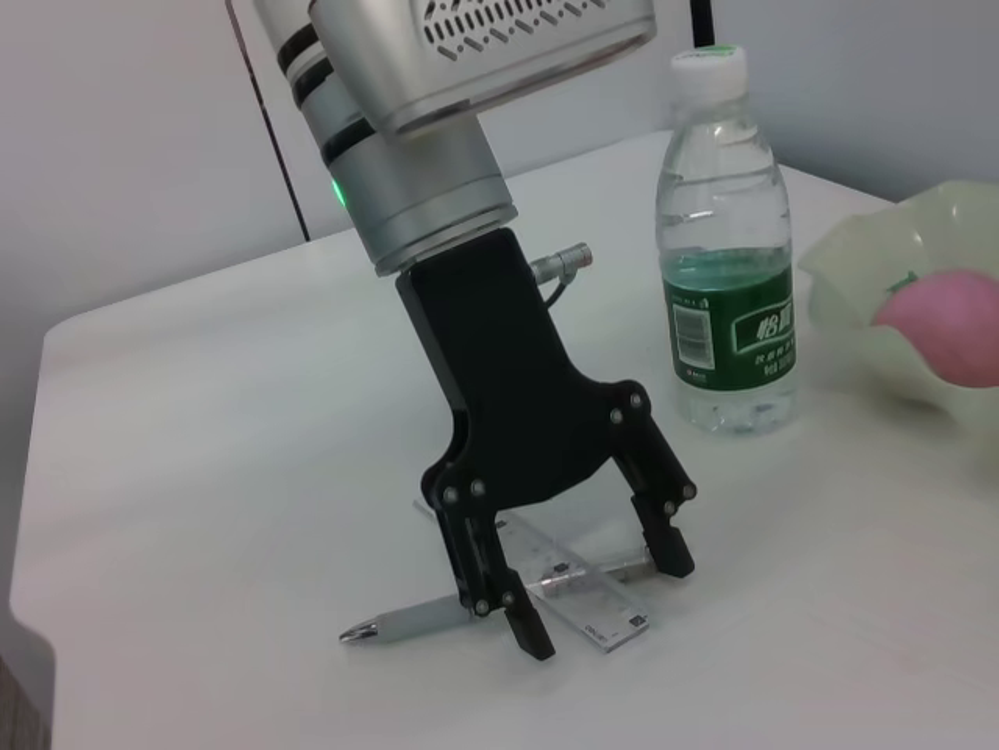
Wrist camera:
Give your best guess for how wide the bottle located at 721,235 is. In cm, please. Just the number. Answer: 5.7
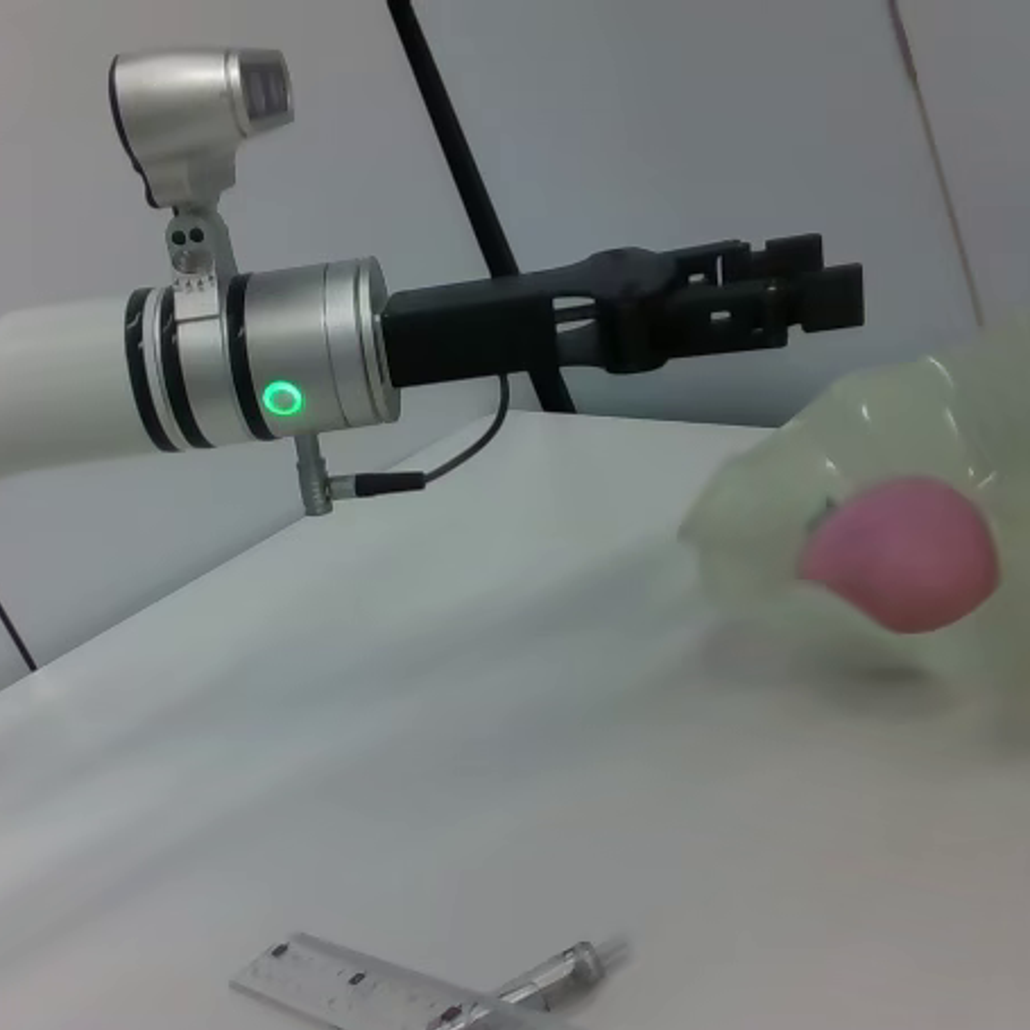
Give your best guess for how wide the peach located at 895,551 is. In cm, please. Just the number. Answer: 5.5
